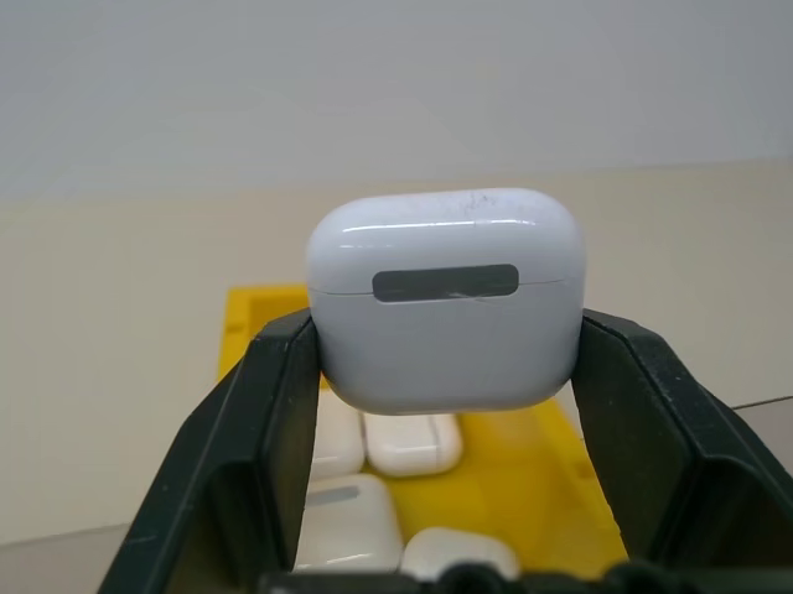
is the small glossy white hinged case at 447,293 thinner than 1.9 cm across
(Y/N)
N
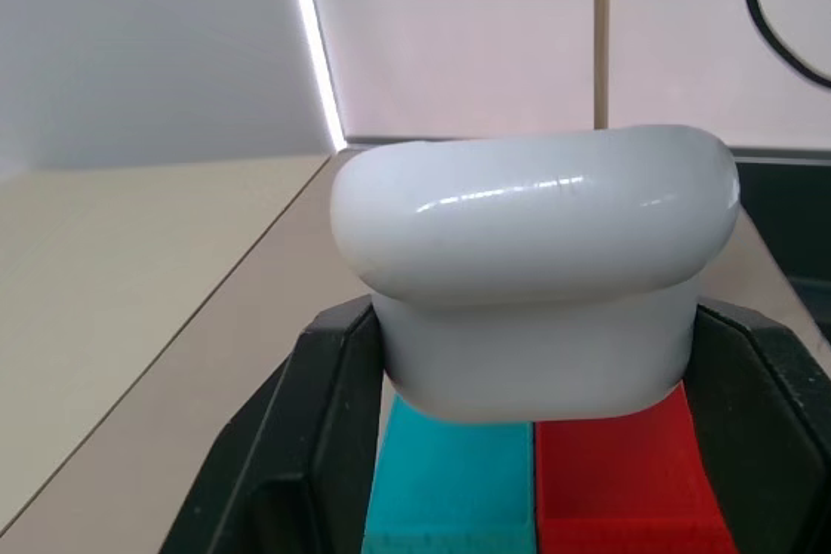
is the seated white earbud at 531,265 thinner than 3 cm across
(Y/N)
N
